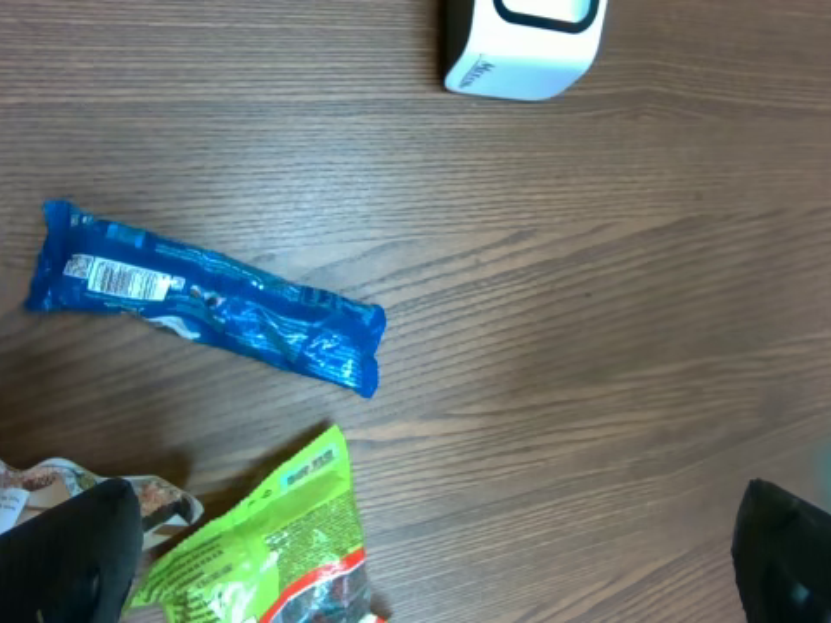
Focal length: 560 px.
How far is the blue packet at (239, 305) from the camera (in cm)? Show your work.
Physical span ≈ 18.5 cm
Endpoints: (40, 253), (377, 341)
Apparent span = √((377 - 40)² + (341 - 253)²) = 348 px
Depth = focal length · physical span / apparent span = 560 · 18.5 / 348 = 29.8 cm
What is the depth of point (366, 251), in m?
0.37
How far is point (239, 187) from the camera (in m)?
0.34
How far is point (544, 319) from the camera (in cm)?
41.8
